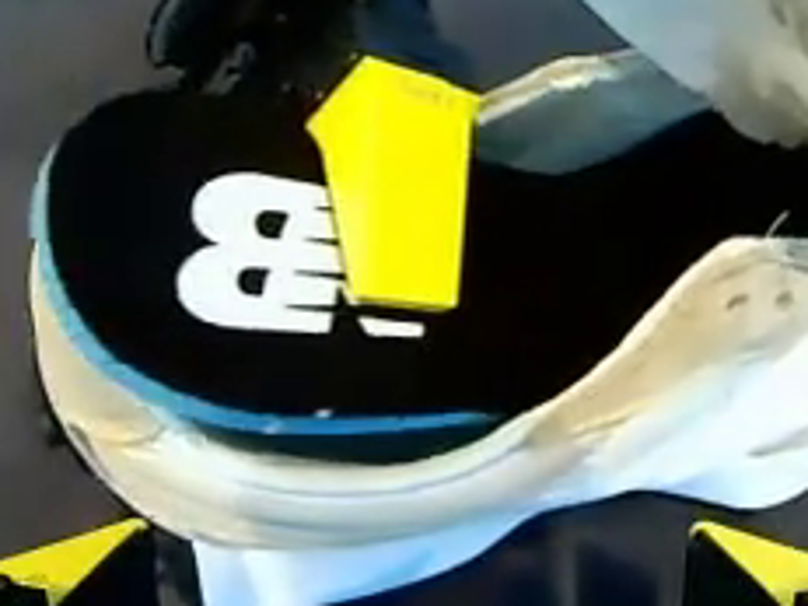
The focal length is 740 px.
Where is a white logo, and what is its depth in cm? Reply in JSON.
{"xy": [257, 281], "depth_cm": 10.9}
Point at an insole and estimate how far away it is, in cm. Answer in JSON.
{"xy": [194, 236], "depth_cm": 10.7}
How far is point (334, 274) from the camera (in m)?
0.117
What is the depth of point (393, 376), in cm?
11.5
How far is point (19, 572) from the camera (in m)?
0.076
